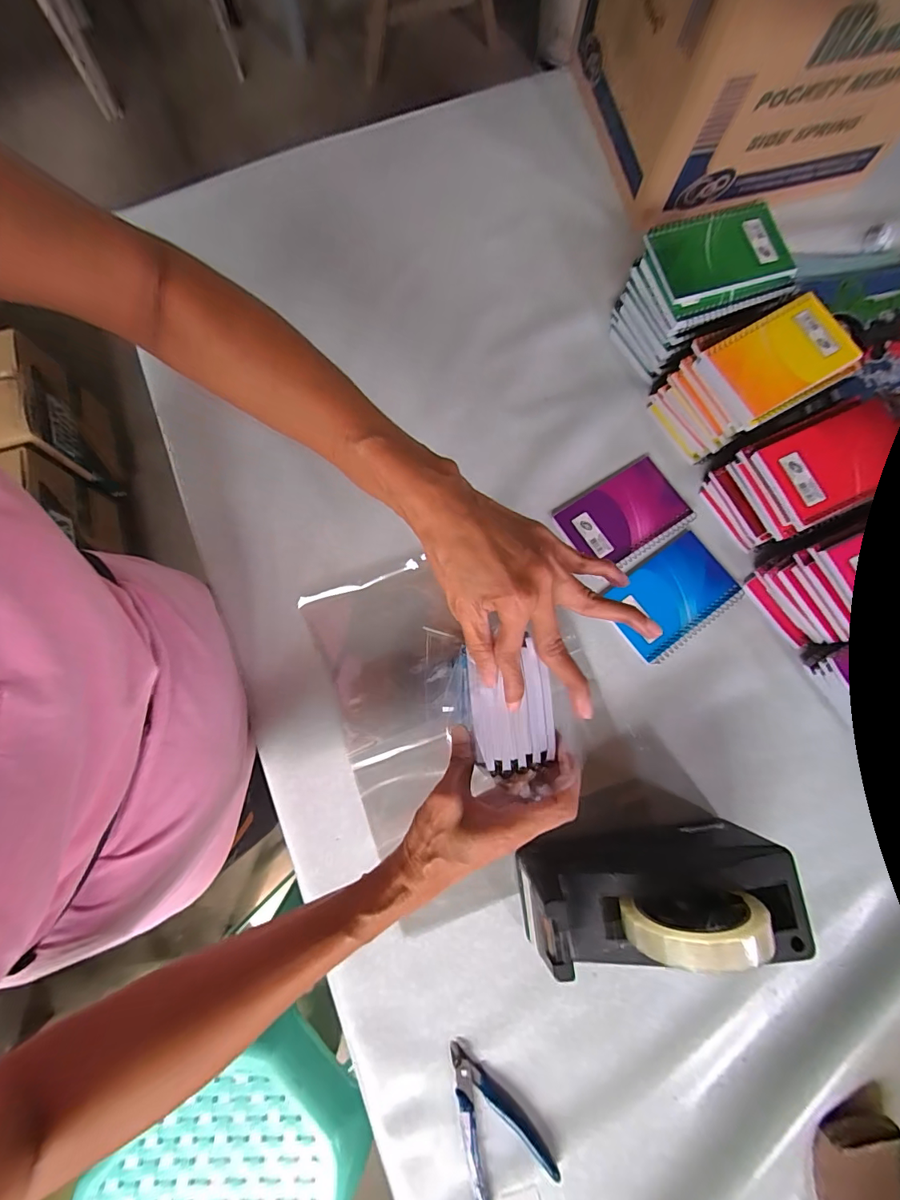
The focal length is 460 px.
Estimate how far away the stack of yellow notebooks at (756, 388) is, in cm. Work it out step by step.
Edges: (662, 429), (842, 324)
Real span ≈ 21.6 cm
Apparent span = √((842 − 662)² + (429 − 324)²) = 208 px
Depth = focal length × real span / apparent span = 460 × 21.6 / 208 = 47.8 cm
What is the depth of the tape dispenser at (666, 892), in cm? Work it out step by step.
Edges: (521, 910), (801, 885)
Real span ≈ 22.2 cm
Apparent span = √((801 − 521)² + (910 − 885)²) = 281 px
Depth = focal length × real span / apparent span = 460 × 22.2 / 281 = 36.3 cm
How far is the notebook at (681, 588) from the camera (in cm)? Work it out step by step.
Edges: (620, 634), (715, 558)
Real span ≈ 12.7 cm
Apparent span = √((715 − 620)² + (634 − 558)²) = 122 px
Depth = focal length × real span / apparent span = 460 × 12.7 / 122 = 47.9 cm
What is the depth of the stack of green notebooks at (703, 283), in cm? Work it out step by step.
Edges: (612, 333), (775, 221)
Real span ≈ 21.4 cm
Apparent span = √((775 − 612)² + (333 − 221)²) = 198 px
Depth = focal length × real span / apparent span = 460 × 21.4 / 198 = 49.7 cm
